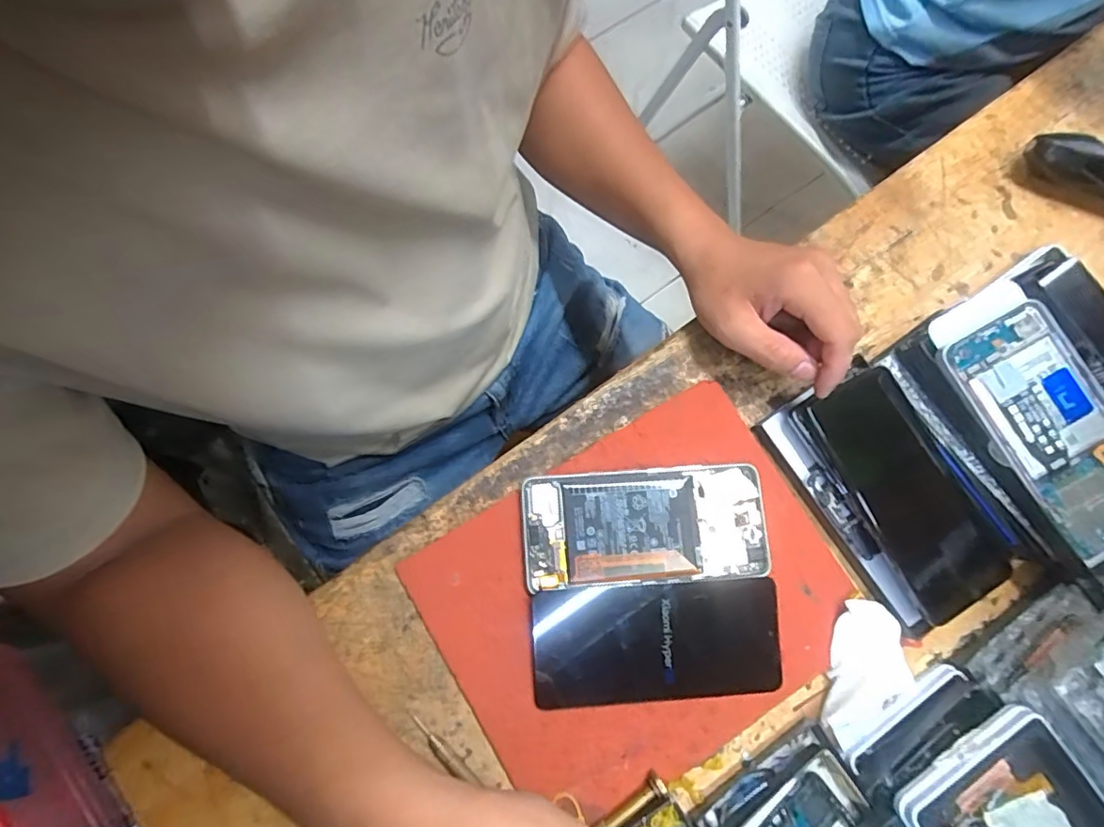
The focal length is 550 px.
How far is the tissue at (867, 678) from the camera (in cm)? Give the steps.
Opposite edges: (866, 599), (842, 758)
Physical size ≈ 10.3 cm
Apparent size = sqrt((866 - 842)^2 + (758 - 599)^2) = 161 px
Depth = focal length * physical size / apparent size = 550 * 10.3 / 161 = 35.2 cm
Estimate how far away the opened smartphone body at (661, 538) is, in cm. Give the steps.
Opposite edges: (523, 536), (764, 518)
Physical size ≈ 15.9 cm
Apparent size = sqrt((764 - 523)^2 + (536 - 518)^2) = 242 px
Depth = focal length * physical size / apparent size = 550 * 15.9 / 242 = 36.1 cm
